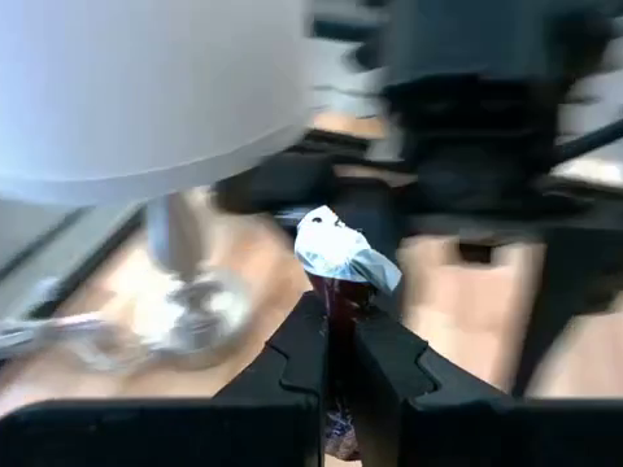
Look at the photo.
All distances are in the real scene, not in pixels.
The segment joining the spot at (604, 319) and the spot at (245, 265) has a length of 46.6cm.
In this image, the depth of the spot at (245, 265) is roughly 57.0cm.
The distance from the camera to the spot at (604, 319) exceeds that to the spot at (57, 192) by 32.2cm.
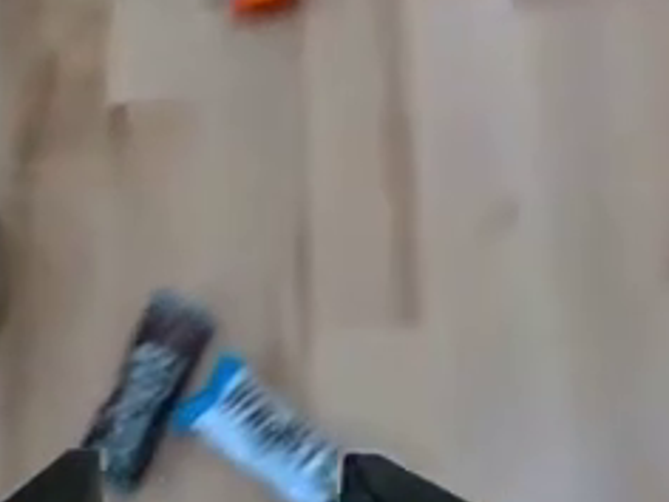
The segment joining the spot at (381, 441) and the spot at (290, 77) has a length of 16.2cm.
In this image, the depth of the spot at (290, 77) is roughly 41.1cm.
The distance from the camera to the spot at (602, 429) exceeds that to the spot at (386, 489) by 25.6cm.
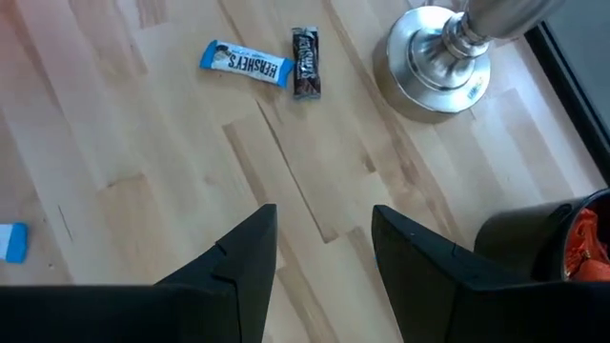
The segment joining the spot at (439, 307) and the spot at (180, 142) has a length of 29.2cm.
In this image, the depth of the spot at (26, 112) is roughly 28.9cm.
The distance from the camera to the spot at (370, 274) exceeds that to the spot at (439, 307) by 25.5cm.
